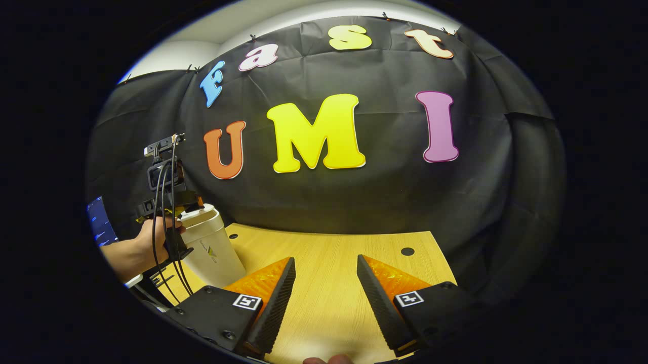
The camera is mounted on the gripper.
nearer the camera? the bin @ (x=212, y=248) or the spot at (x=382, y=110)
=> the bin @ (x=212, y=248)
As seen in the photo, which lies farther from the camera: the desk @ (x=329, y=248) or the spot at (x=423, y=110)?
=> the desk @ (x=329, y=248)
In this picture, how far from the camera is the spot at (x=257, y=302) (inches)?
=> 2.6 inches
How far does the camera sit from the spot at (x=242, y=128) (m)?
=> 0.612 metres
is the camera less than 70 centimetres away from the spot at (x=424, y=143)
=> yes
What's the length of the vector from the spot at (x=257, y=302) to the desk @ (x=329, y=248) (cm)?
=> 60.7 centimetres
